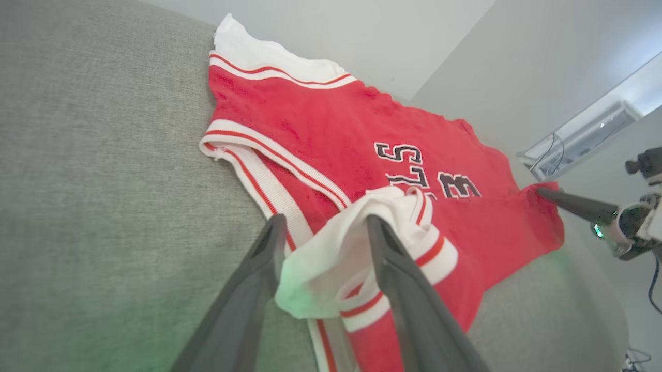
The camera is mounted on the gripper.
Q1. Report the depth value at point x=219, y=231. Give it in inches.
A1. 4.9 inches, roughly.

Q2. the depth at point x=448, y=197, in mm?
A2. About 249 millimetres.

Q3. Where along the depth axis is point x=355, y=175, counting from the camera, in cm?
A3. 19.5 centimetres.

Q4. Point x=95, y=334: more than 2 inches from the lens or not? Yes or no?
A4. Yes

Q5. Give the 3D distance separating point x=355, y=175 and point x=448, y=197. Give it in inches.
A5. Somewhere around 4.5 inches.

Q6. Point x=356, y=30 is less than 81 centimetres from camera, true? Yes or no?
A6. Yes

